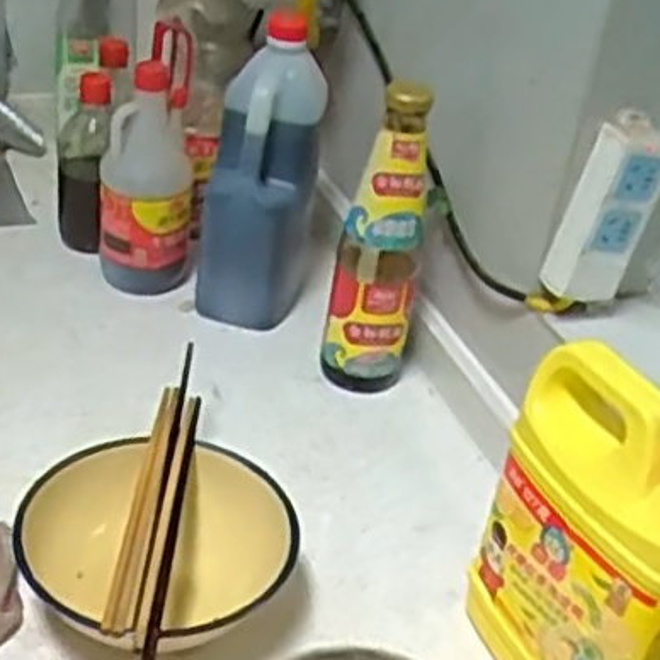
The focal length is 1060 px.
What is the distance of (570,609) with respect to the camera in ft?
2.047

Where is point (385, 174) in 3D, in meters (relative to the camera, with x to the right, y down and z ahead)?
(0.044, -0.124, 0.845)

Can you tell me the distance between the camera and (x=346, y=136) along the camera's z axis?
117.3 centimetres

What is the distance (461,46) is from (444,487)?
475 millimetres

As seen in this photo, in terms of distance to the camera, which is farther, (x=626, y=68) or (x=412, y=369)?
(x=412, y=369)

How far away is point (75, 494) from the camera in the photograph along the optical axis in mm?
723

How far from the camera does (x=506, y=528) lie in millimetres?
677

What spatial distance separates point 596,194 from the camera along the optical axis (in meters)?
0.762

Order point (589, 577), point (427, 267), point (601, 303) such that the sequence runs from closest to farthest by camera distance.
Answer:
1. point (589, 577)
2. point (601, 303)
3. point (427, 267)

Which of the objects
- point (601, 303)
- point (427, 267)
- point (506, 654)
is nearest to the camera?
point (506, 654)

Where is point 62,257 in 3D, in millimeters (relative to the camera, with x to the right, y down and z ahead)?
(-290, -78, 1131)

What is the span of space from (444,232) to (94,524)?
433 millimetres

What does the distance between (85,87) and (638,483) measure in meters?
0.751

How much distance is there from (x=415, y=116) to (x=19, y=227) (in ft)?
1.886

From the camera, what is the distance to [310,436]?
916mm

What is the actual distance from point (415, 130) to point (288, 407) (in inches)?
10.63

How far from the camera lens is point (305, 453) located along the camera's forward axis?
2.904ft

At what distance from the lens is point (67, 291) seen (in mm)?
1053

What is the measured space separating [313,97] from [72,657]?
1.856 ft

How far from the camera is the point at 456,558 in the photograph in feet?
2.625

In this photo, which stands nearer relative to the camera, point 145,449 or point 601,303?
point 145,449

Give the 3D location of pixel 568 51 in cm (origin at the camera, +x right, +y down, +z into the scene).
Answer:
(17.0, -19.8, 76.0)

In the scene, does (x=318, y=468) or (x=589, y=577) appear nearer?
(x=589, y=577)
